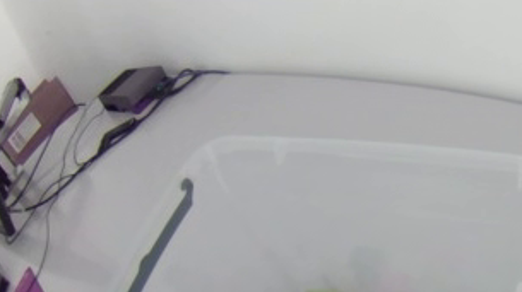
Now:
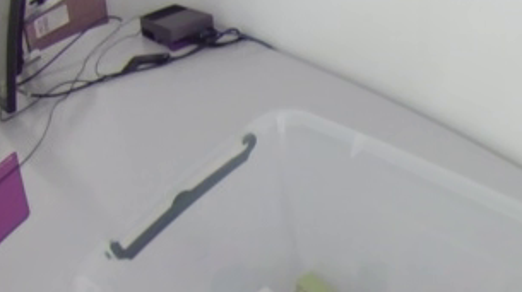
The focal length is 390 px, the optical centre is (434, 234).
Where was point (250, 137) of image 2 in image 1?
[186, 182]
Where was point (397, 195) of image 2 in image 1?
[338, 184]
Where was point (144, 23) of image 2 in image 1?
[103, 99]
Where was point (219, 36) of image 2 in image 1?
[175, 82]
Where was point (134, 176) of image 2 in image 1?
[134, 246]
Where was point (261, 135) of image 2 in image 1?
[194, 176]
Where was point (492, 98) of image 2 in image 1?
[443, 41]
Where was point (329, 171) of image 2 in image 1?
[270, 184]
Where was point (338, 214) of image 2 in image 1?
[298, 220]
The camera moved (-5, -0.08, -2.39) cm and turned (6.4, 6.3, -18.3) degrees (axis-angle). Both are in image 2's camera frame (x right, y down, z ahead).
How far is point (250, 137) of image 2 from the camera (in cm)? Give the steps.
In image 1: (186, 182)
Lens distortion: too large to triangulate
Depth by eye ≈ 23.0 cm
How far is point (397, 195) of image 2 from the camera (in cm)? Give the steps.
In image 1: (338, 184)
Lens distortion: small
Corrected for the turn = (338, 184) rotated by (-6.4, -6.3, 18.3) degrees = (308, 191)
Shift in x = 308 - 397 = -89 px
Pixels from centre = 308 - 434 = -126 px
Depth = (focal length × move right - pixels from centre × move ahead) / shift = (390 × (-5) - (-126) × (-2.39)) / (-89) = (-1950 - 301.14) / (-89) = -2251.14 / (-89) = 25.3 cm
